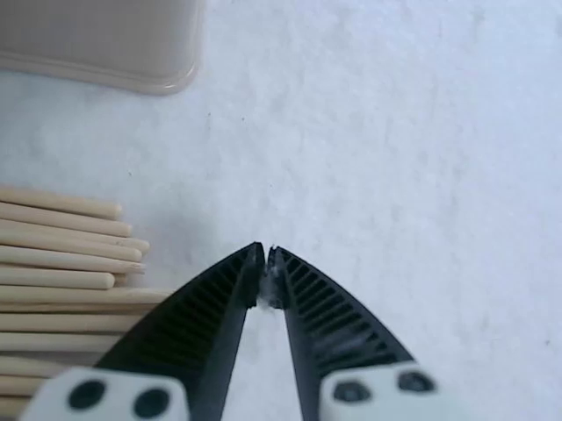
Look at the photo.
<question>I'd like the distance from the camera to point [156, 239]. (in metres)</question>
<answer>~0.170 meters</answer>
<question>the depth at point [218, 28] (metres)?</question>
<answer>~0.214 meters</answer>
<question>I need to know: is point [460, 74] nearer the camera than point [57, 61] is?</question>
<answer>No</answer>
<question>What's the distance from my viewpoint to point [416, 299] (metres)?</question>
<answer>~0.197 meters</answer>
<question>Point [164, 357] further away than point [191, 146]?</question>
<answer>No</answer>
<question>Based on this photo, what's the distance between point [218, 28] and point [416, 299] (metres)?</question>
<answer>~0.174 meters</answer>
